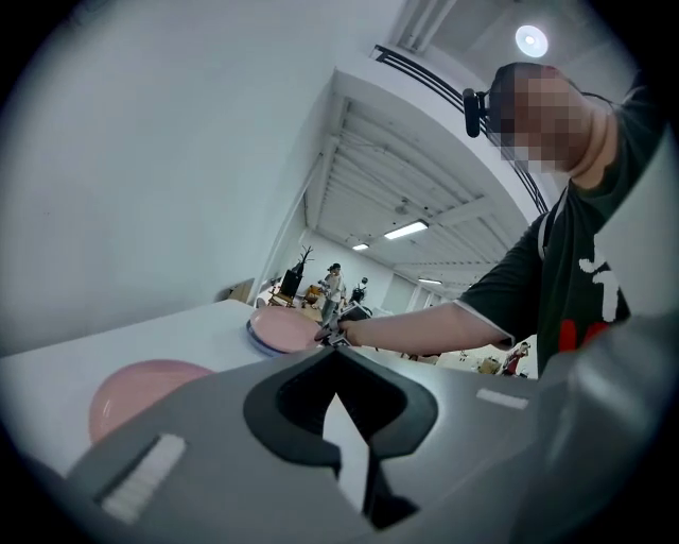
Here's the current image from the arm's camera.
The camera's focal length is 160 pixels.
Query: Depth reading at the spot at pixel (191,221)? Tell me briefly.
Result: Close to 0.45 metres.
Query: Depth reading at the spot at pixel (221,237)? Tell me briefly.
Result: Close to 0.70 metres.
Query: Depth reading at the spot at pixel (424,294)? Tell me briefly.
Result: Close to 4.79 metres.
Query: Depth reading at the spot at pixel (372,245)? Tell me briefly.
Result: Close to 4.81 metres.
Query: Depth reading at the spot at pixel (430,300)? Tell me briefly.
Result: Close to 4.79 metres.
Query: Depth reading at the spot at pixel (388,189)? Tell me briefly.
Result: Close to 2.34 metres.
